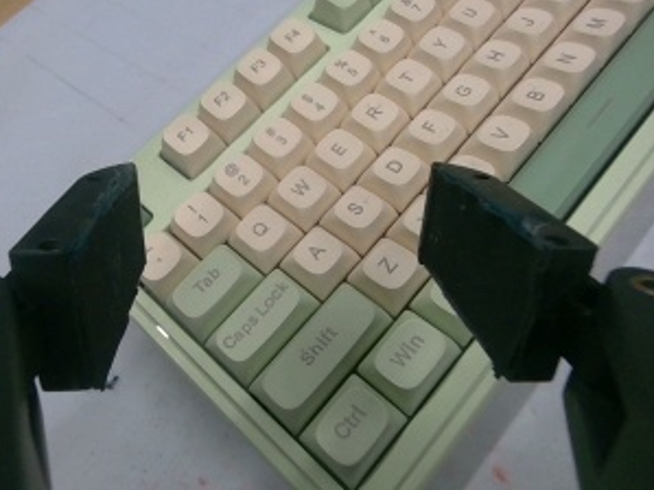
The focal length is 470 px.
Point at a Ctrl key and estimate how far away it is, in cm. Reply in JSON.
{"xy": [348, 434], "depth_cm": 11.5}
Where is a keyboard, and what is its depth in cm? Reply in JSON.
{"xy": [530, 73], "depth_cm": 16.0}
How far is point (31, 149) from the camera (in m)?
0.243
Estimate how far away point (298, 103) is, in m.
0.165
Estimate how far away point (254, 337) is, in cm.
13.2
